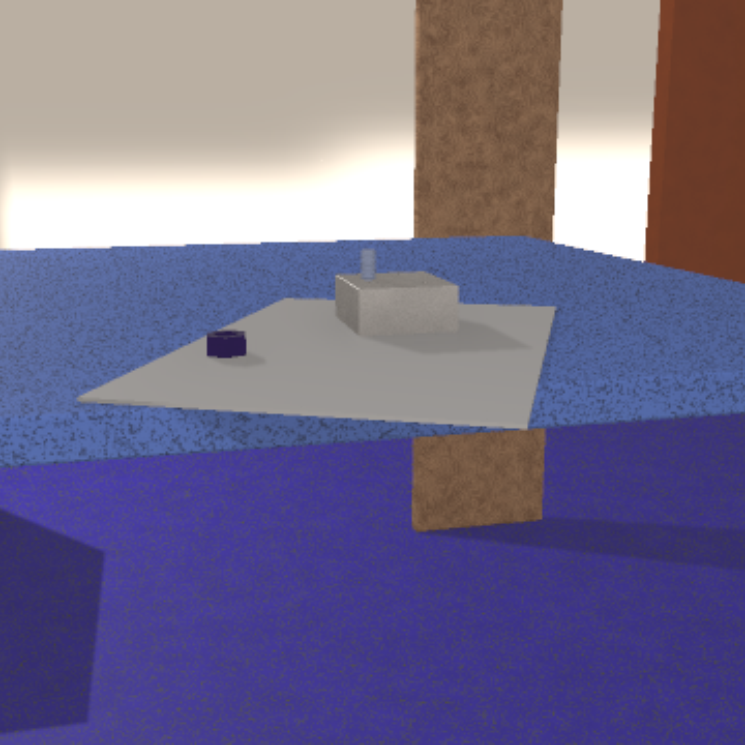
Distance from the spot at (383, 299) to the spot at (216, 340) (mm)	135
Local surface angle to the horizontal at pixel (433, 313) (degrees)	90
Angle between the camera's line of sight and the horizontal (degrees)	13
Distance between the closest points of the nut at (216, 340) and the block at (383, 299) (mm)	91
